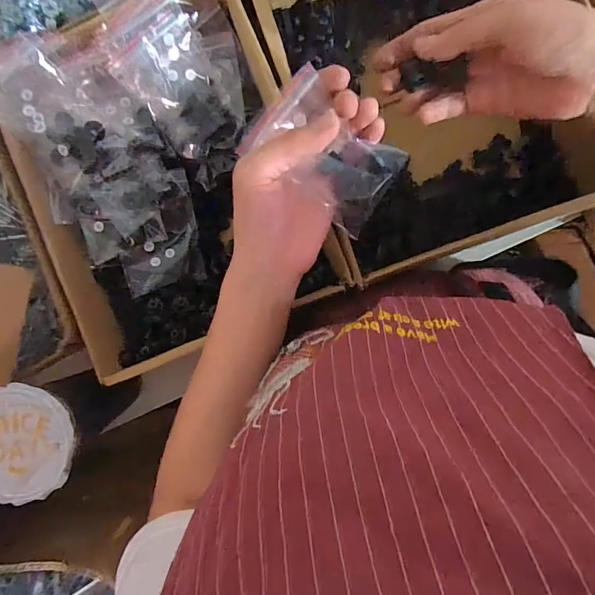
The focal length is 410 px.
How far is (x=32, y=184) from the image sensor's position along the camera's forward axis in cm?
36.9

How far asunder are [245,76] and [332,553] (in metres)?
0.406

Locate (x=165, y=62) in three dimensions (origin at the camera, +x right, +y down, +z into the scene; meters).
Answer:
(-0.127, -0.227, 0.378)

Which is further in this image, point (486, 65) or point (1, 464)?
point (1, 464)

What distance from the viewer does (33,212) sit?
0.363 metres

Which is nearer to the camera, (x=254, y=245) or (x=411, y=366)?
(x=411, y=366)

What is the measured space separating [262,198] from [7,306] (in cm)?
35.9

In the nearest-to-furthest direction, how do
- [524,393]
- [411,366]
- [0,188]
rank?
[524,393] < [411,366] < [0,188]

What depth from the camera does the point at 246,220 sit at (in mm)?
275

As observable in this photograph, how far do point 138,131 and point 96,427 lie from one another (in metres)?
0.323

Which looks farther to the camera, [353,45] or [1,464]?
[353,45]

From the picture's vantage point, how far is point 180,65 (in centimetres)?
38.3

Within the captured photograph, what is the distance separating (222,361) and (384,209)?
0.792 ft

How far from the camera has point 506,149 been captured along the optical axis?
44.3 centimetres

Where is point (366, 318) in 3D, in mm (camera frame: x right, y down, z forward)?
(44, 13, 263)

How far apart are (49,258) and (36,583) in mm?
332

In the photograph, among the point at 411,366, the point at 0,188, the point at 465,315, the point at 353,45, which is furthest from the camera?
the point at 353,45

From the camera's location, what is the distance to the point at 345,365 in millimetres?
237

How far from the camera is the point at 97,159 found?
377mm

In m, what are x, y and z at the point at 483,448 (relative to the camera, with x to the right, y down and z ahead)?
(0.082, 0.066, 0.189)

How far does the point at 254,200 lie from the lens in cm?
26.6

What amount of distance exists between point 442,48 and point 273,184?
15.4cm

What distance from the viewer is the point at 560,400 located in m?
0.199
